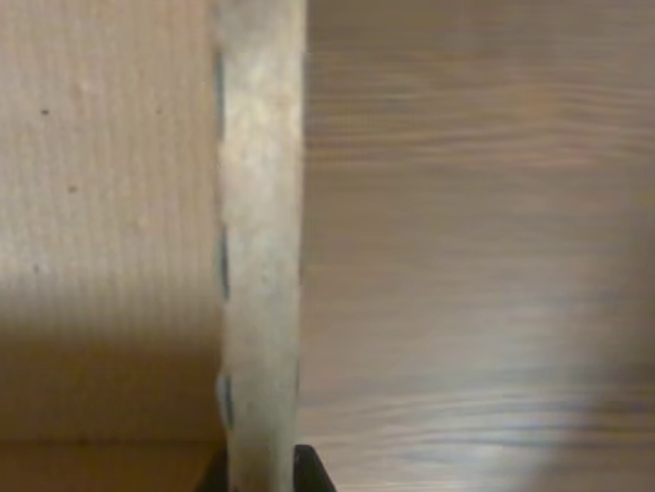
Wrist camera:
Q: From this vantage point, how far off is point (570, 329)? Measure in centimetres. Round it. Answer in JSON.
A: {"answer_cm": 35}
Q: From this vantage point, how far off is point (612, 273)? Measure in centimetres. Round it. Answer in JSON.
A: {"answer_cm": 35}
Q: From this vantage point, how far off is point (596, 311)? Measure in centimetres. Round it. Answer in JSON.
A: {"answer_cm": 35}
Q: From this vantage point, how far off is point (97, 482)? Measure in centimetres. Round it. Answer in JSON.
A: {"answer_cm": 15}
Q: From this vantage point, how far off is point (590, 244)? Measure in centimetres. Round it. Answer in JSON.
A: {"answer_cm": 35}
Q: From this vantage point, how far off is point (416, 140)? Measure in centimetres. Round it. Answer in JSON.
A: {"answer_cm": 34}
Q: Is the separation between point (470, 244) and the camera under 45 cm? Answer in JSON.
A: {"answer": true}
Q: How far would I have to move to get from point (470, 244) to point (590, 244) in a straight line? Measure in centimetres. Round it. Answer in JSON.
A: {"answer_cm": 7}
